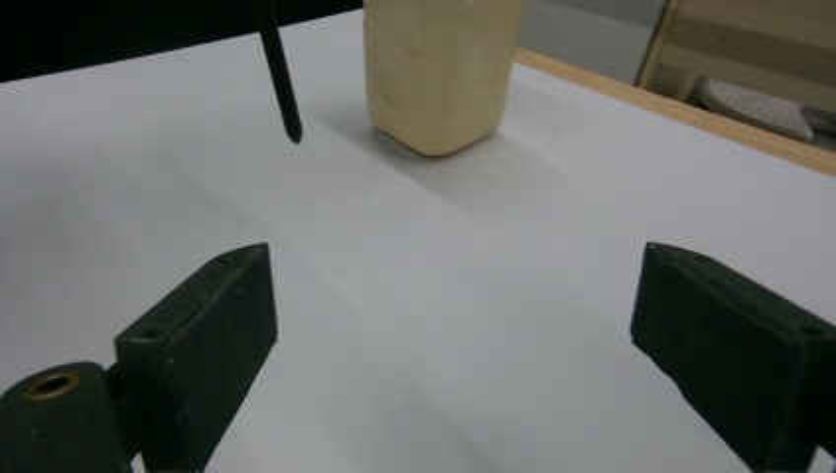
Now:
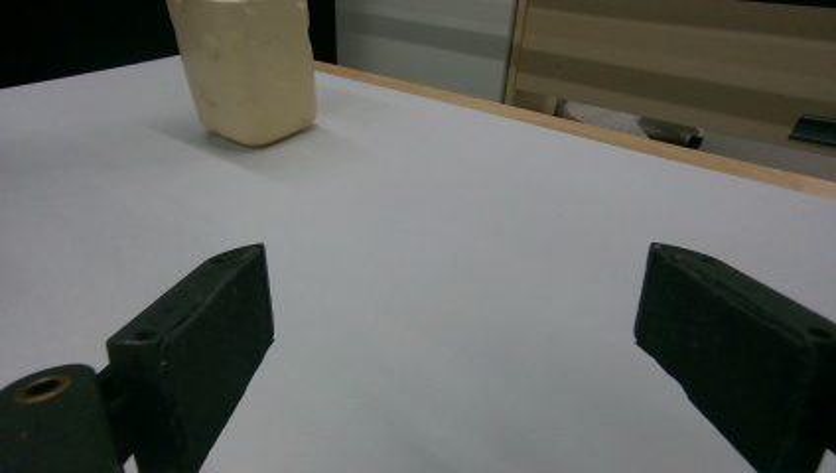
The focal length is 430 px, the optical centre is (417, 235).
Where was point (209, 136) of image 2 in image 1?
[377, 135]
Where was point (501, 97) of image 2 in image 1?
[638, 74]
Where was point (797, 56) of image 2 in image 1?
out of view
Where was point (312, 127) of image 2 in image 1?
[494, 134]
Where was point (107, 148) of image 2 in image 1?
[272, 141]
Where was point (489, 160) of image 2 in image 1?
[728, 212]
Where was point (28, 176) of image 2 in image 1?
[200, 172]
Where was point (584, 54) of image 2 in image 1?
[760, 27]
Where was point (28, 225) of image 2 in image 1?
[208, 245]
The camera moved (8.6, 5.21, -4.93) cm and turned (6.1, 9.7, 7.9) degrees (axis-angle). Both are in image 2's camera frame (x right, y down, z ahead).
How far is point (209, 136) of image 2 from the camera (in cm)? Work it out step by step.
In image 1: (377, 135)
Lens distortion: small
Without the rotation = (377, 135) rotated by (-6.1, -9.7, -7.9) degrees = (293, 191)
Shift in x = 293 - 209 = 84 px
Pixels from centre = 293 - 417 = -124 px
Depth = (focal length × move right - pixels from centre × move ahead) / shift = (430 × 8.6 - (-124) × (-4.93)) / 84 = (3698 - 611.32) / 84 = 3086.68 / 84 = 36.7 cm
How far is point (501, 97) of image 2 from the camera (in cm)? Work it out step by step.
In image 1: (638, 74)
Lens distortion: small
Without the rotation = (638, 74) rotated by (-6.1, -9.7, -7.9) degrees = (529, 112)
Shift in x = 529 - 501 = 28 px
Pixels from centre = 529 - 417 = 112 px
Depth = (focal length × move right - pixels from centre × move ahead) / shift = (430 × 8.6 - 112 × (-4.93)) / 28 = (3698 - (-552.16)) / 28 = 4250.16 / 28 = 151.8 cm
